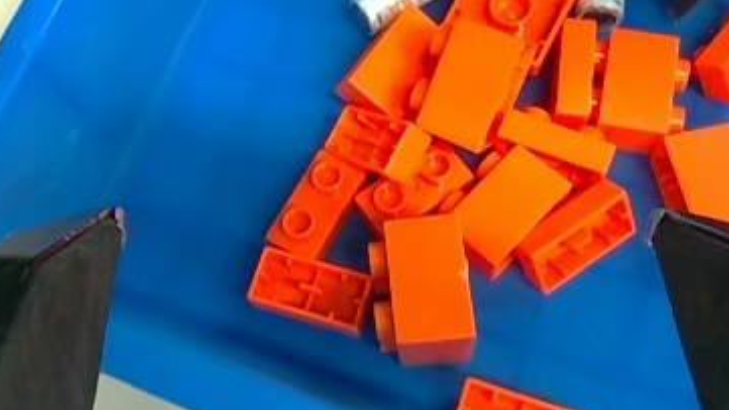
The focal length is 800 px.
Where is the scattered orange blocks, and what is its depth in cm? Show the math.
Location: (487, 184)
Endpoints: (477, 185), (530, 229)
Size in the image = sqrt((530 - 477)^2 + (229 - 185)^2) = 69 px
Physical size ≈ 1.7 cm
Distance from the camera = focal length * physical size / size in the image = 800 * 1.7 / 69 = 19.7 cm
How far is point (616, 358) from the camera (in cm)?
19.6
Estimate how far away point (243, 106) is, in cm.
23.8
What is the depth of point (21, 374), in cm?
6.9
